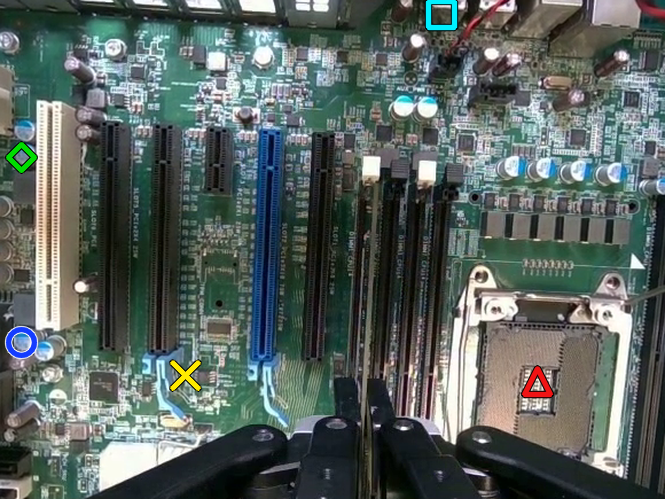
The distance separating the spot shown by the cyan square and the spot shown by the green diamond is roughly 16.9 cm.
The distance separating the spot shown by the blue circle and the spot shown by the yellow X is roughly 6.5 cm.
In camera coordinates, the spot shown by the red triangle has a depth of 18.9 cm.
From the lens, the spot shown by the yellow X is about 18.6 cm away.
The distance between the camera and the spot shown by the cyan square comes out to 17.1 cm.
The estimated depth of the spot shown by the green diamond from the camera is 17.1 cm.
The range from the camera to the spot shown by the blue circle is 17.4 cm.
